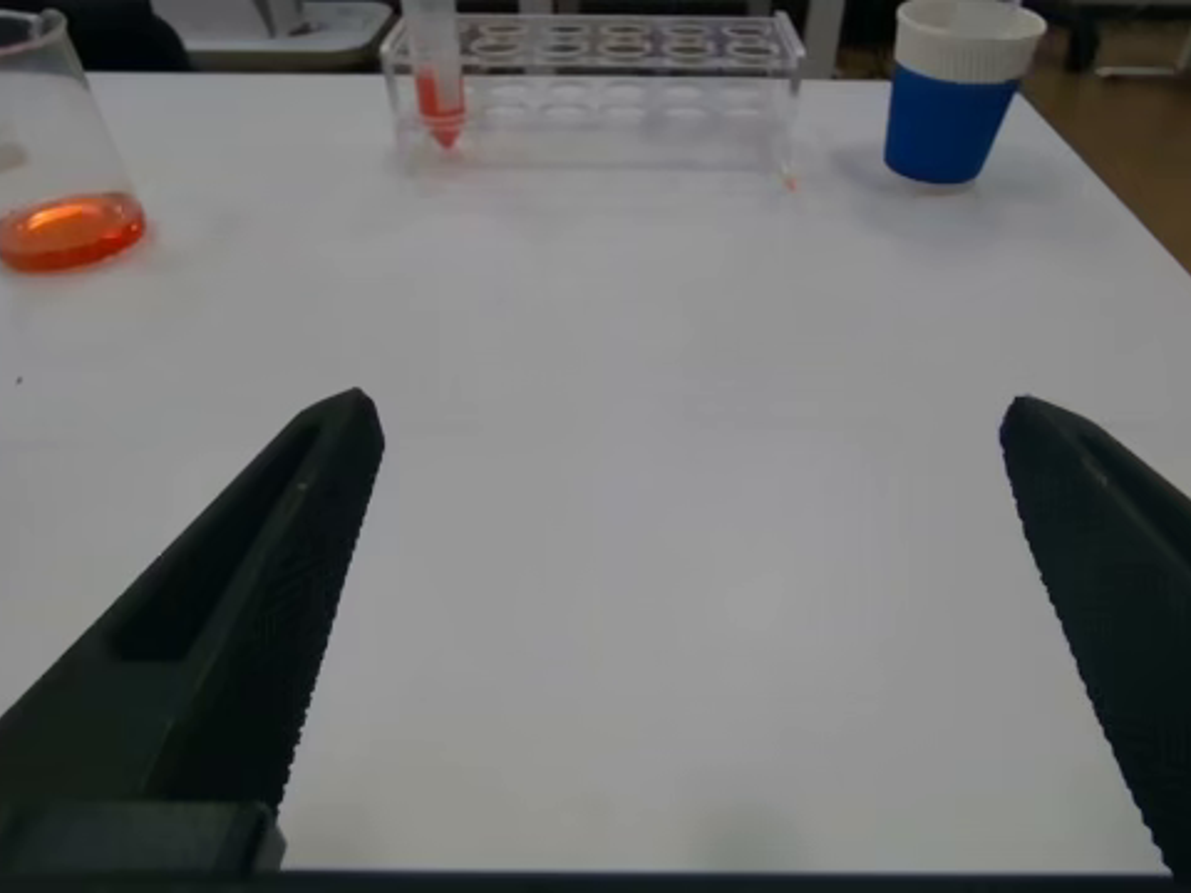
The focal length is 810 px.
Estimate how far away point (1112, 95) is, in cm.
257.5
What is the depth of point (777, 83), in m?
0.467
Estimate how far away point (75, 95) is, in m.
0.379
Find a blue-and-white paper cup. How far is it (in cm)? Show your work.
Location: (966, 38)
Endpoints: (894, 85), (1010, 96)
Apparent size = sqrt((1010 - 894)^2 + (96 - 85)^2) = 117 px
Real size ≈ 6.2 cm
Depth = focal length * real size / apparent size = 810 * 6.2 / 117 = 42.9 cm
